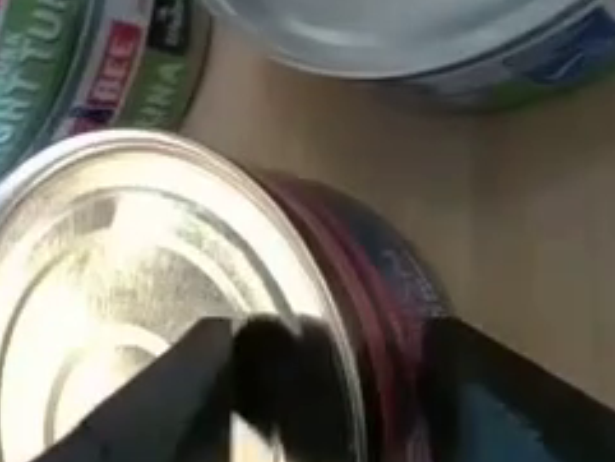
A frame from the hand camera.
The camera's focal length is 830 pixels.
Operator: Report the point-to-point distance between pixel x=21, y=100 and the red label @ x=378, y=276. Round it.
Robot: 6cm
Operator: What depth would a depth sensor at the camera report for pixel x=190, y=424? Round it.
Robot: 7cm
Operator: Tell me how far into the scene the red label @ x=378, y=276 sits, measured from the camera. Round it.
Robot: 11cm
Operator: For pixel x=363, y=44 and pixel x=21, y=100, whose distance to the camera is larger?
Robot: Pixel x=21, y=100
